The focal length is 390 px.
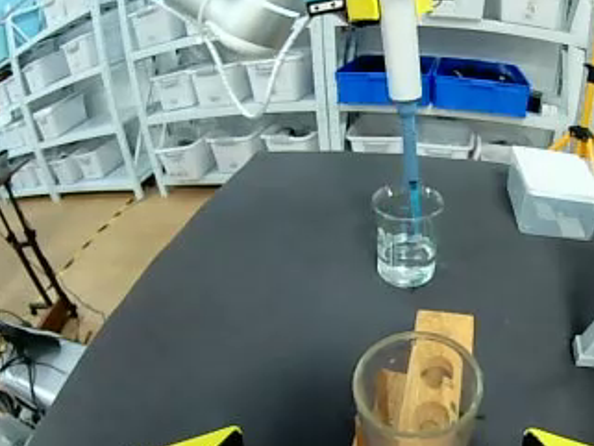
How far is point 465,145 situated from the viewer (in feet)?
5.984

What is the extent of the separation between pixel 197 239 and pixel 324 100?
1.461 metres

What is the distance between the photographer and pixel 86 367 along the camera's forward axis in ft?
1.124

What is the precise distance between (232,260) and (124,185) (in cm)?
246.5

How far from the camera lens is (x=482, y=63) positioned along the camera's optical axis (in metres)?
1.848

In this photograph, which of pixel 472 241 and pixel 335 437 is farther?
pixel 472 241

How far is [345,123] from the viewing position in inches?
75.74

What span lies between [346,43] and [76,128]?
2.162 metres

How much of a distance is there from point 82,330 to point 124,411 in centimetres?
152.4

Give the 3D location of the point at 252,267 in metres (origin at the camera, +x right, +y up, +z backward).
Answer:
(-0.050, -0.048, -0.432)

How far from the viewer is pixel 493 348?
283 mm

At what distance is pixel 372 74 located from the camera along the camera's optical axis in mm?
1635

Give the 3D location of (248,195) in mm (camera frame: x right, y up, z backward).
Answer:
(-72, 43, -584)

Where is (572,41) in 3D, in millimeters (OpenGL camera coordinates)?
(1075, 846, -1225)

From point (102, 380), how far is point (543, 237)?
0.509 metres

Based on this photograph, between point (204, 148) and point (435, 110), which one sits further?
point (204, 148)

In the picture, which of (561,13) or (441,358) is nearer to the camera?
(441,358)

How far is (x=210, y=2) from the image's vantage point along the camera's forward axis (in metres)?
0.488

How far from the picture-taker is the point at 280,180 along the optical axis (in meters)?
0.612

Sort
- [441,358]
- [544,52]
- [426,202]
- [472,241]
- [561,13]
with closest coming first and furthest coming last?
[441,358], [426,202], [472,241], [561,13], [544,52]

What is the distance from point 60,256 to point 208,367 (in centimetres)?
235.7

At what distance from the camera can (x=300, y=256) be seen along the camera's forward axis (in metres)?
0.436

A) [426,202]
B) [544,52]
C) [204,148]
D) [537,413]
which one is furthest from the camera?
[204,148]
